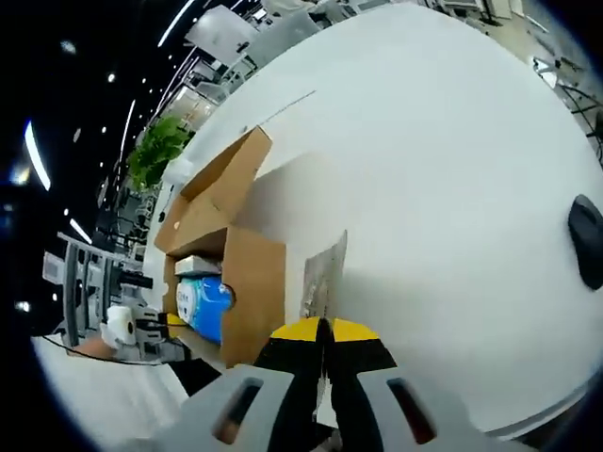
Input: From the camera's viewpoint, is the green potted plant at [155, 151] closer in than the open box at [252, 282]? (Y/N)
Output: N
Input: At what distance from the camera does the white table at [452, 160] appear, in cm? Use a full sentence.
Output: In camera coordinates, the white table at [452, 160] has a depth of 16.6 cm.
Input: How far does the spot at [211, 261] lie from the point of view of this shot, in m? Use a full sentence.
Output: In camera coordinates, the spot at [211, 261] has a depth of 0.325 m.
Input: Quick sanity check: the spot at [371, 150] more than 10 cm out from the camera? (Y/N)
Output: Y
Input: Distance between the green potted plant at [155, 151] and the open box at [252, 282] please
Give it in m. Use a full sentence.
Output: The distance from the green potted plant at [155, 151] to the open box at [252, 282] is 0.762 m.
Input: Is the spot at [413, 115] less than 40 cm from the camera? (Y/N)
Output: Y
